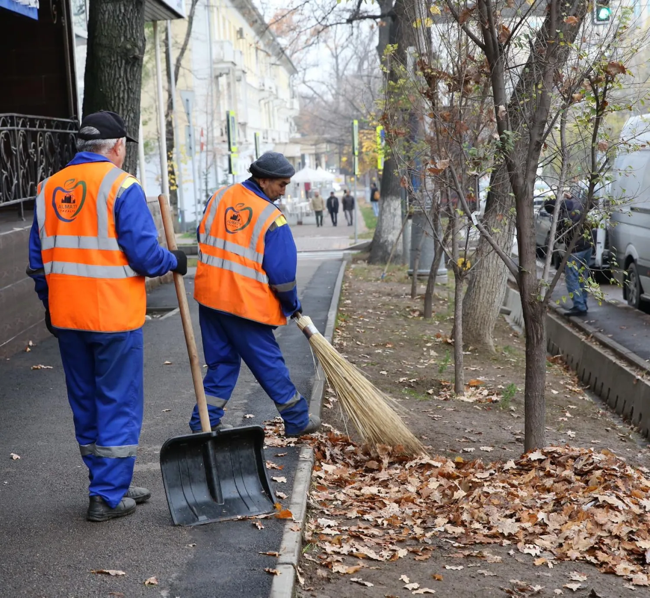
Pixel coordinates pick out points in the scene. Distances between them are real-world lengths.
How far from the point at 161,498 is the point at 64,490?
56 cm

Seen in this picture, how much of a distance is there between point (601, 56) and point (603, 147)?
1.79 ft

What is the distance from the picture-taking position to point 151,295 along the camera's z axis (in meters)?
13.2

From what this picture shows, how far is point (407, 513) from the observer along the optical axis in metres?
4.71

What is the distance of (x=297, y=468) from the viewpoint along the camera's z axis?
200 inches

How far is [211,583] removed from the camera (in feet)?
11.8

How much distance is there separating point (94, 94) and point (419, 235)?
22.3 feet

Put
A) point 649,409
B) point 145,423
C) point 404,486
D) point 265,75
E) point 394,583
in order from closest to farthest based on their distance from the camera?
point 394,583
point 404,486
point 145,423
point 649,409
point 265,75

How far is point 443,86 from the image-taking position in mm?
6875

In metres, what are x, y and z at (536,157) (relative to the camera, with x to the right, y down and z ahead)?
(1.37, -0.92, 5.53)

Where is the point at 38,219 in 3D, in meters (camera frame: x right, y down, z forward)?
(-1.40, -0.39, 4.17)

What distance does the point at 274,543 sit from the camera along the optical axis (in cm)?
401

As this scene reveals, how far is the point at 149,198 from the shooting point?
1526 cm

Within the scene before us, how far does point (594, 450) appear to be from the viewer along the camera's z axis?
253 inches

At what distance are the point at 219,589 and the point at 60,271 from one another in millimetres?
1667

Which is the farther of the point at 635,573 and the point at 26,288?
the point at 26,288

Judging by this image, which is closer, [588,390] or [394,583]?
[394,583]

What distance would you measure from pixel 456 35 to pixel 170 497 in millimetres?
4300

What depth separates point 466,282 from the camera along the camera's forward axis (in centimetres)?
1381

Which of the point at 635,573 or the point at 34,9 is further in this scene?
the point at 34,9

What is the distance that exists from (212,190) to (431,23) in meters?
27.3

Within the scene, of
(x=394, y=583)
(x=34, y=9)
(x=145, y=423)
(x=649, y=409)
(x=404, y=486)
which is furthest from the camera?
(x=34, y=9)

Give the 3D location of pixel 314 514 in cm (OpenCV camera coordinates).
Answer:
(-6, 118, 465)
